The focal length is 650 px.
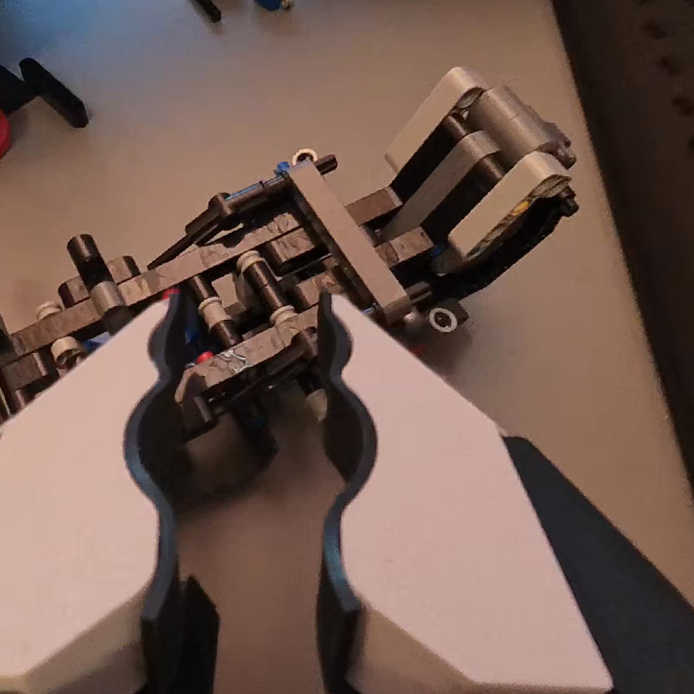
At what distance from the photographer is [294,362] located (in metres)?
0.171

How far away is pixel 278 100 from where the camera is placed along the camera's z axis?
11.10 inches

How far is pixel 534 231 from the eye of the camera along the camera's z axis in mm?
198

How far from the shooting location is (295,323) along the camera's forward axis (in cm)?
17.1

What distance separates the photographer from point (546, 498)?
87 mm

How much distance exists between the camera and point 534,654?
0.222 feet

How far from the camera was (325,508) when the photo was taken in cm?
20.5

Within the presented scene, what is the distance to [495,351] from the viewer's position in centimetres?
24.1
